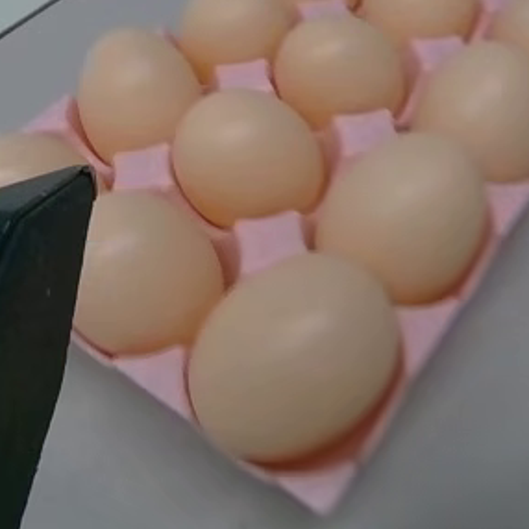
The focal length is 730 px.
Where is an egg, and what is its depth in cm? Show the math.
Location: (295, 356)
Opposite edges: (193, 408), (392, 309)
Size in pixels = sqrt((392 - 193)**2 + (408 - 309)**2) = 222 px
Physical size ~ 4.9 cm
Depth = focal length * physical size / size in pixels = 730 * 4.9 / 222 = 16.1 cm
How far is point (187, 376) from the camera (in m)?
0.161
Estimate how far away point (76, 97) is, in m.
0.226
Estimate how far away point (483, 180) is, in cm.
18.5
